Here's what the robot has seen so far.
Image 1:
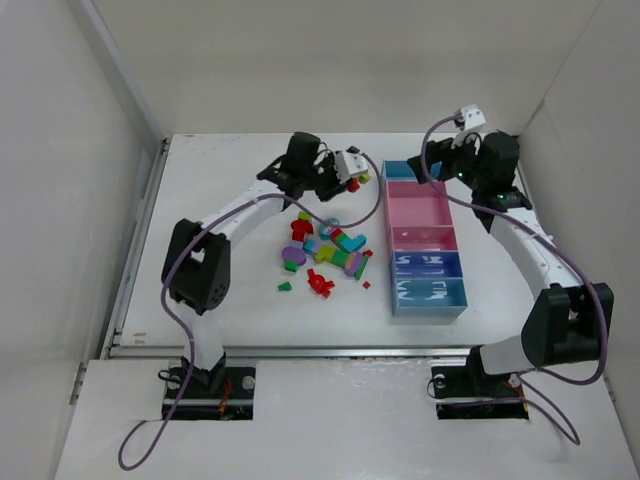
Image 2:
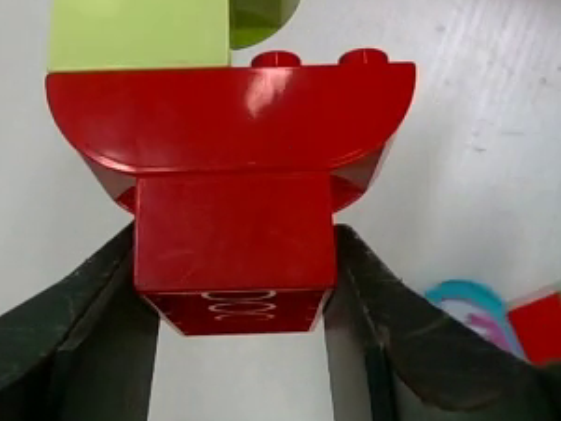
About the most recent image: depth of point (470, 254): 279 mm
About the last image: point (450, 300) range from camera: 251 mm
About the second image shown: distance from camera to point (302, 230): 115 mm
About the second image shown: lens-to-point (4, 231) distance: 344 mm
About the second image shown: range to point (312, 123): 118 mm
